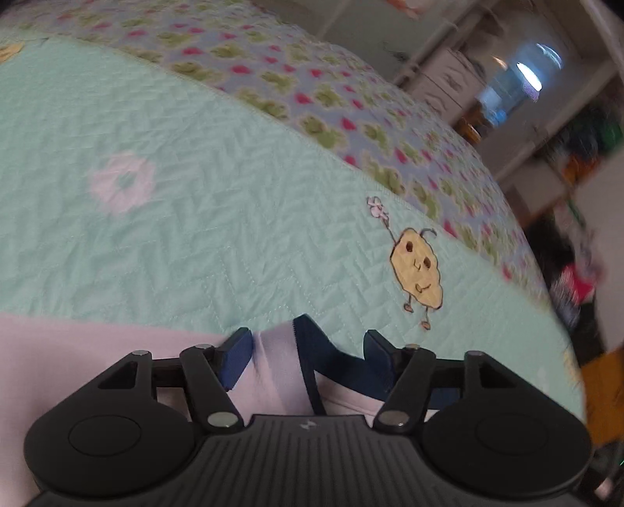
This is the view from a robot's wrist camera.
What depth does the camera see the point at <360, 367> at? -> Depth: 168 mm.
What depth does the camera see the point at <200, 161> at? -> Depth: 195 mm.
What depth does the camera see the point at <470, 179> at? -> Depth: 619 mm.
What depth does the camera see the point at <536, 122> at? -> Depth: 1587 mm.
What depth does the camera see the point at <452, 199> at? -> Depth: 444 mm.
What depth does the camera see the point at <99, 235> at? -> Depth: 128 mm.
